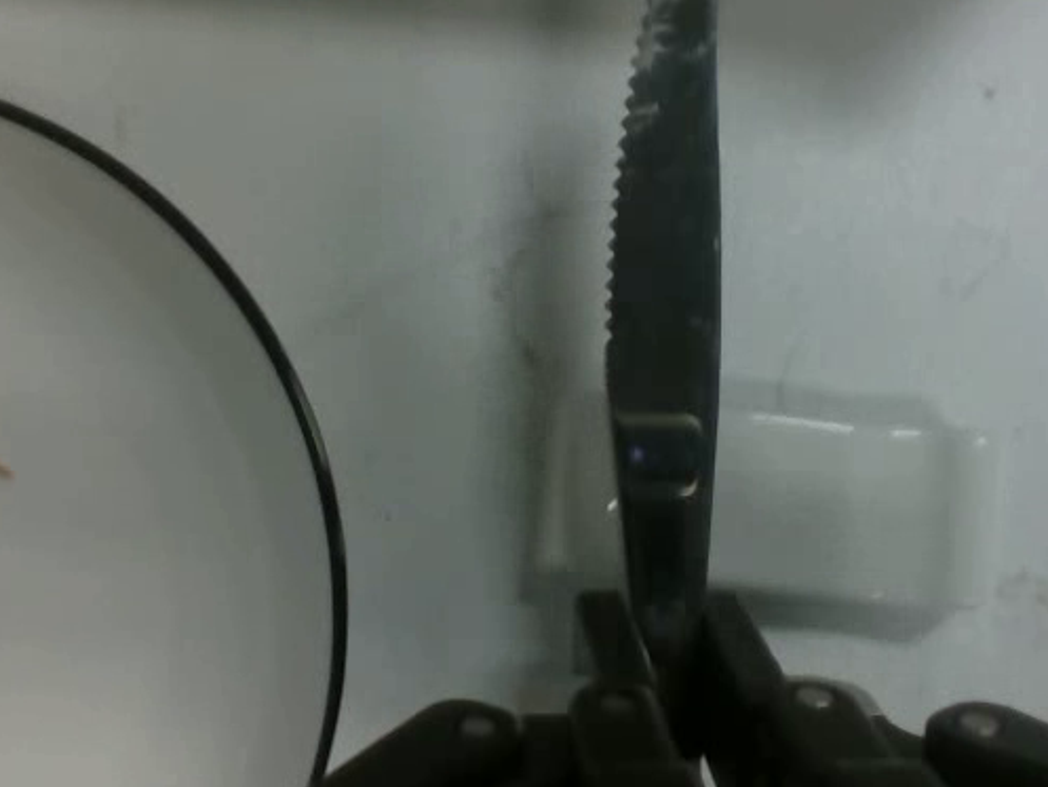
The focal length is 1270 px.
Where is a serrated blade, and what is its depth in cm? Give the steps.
Location: (663, 357)
Edge pixels: (610, 284), (717, 284)
Size in pixels = 717 - 610 = 107 px
Real size ≈ 1.4 cm
Depth = focal length · real size / size in pixels = 1270 · 1.4 / 107 = 16.6 cm
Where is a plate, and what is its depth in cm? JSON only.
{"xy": [62, 579], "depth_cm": 22.3}
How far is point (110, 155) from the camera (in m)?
0.23
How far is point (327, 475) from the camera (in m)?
0.22
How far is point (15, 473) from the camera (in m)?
0.23
